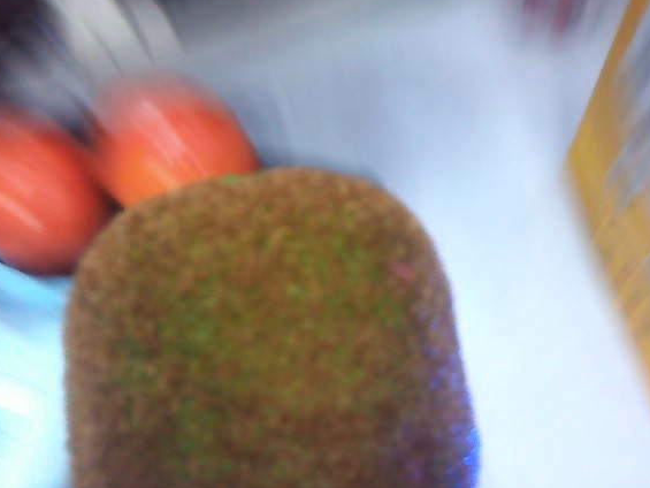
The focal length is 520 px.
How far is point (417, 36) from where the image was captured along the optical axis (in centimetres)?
36.0

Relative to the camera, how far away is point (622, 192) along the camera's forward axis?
21.5 centimetres

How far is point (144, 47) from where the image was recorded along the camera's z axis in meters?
0.370

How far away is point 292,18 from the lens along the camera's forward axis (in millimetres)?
383

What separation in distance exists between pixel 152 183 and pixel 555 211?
22.7cm

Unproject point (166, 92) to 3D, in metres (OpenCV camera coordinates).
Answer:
(-0.080, -0.077, 0.270)

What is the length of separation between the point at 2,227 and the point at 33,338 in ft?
0.200

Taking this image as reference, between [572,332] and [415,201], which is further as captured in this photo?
[415,201]

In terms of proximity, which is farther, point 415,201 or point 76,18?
point 76,18

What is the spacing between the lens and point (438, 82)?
0.347 m

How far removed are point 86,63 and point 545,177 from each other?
0.314m

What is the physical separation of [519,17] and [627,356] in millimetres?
223

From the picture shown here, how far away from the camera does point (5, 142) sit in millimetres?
283

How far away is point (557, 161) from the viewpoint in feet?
1.034

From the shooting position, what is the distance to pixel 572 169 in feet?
0.912

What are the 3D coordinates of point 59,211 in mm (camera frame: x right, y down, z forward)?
(-143, -18, 291)

